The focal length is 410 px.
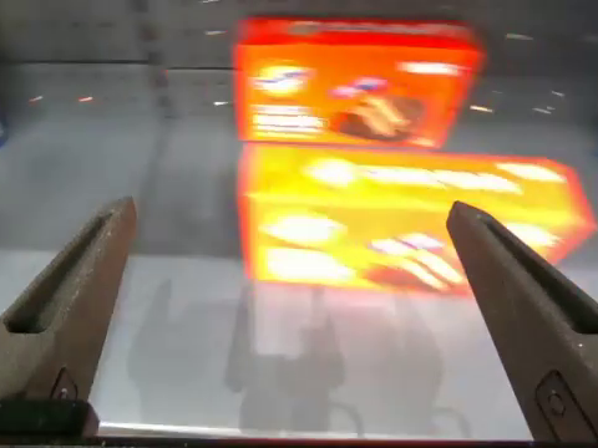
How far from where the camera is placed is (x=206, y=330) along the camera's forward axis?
0.931 ft

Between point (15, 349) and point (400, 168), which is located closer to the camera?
point (15, 349)

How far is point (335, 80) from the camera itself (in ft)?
1.139

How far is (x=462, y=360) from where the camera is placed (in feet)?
0.943

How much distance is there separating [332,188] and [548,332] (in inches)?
6.36

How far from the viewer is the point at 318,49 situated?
32.4 cm

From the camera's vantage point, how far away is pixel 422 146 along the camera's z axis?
41.6 centimetres

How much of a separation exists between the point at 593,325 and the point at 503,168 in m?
0.186

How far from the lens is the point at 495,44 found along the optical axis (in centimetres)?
37.0

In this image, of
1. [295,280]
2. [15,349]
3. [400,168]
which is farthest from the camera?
[295,280]

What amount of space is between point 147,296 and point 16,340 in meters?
0.236

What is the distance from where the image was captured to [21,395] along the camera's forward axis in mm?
62

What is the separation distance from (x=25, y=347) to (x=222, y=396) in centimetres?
20.9

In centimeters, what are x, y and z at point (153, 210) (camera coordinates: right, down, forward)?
(-12.3, -1.1, 34.5)

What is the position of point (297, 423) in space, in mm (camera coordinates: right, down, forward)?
(-1, 122, 253)

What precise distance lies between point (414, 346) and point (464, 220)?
0.643ft

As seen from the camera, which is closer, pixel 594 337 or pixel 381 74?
pixel 594 337

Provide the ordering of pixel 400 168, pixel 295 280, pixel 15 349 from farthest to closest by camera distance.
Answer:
pixel 295 280
pixel 400 168
pixel 15 349

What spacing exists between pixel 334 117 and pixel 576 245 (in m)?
0.226

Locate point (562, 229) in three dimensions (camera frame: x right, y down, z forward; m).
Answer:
(0.147, 0.003, 0.242)

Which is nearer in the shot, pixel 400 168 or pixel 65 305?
pixel 65 305

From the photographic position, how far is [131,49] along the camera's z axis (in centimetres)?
35.1

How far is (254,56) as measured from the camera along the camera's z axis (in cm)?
32.5
